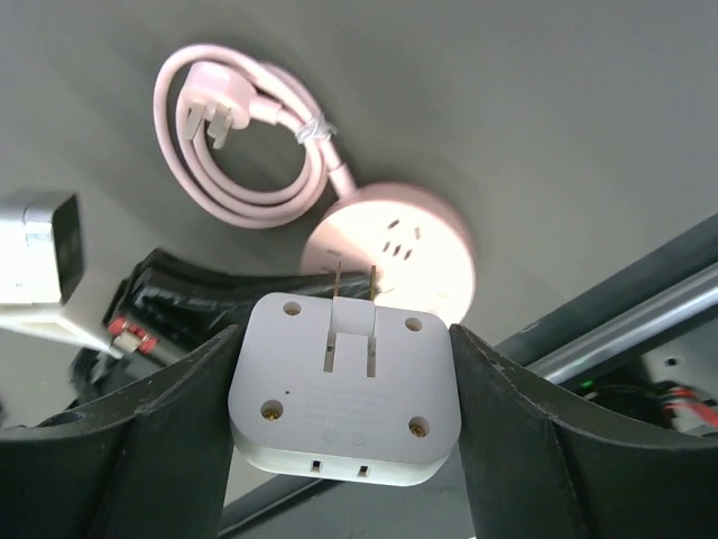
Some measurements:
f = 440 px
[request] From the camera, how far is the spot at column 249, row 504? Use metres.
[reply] ~0.472 m.
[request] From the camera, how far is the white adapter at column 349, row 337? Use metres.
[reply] ~0.136 m.
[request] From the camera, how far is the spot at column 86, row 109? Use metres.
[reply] ~0.275 m.
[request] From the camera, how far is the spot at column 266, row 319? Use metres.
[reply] ~0.137 m.
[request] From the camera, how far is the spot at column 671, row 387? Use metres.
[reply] ~0.277 m.
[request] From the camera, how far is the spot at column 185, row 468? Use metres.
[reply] ~0.089 m.
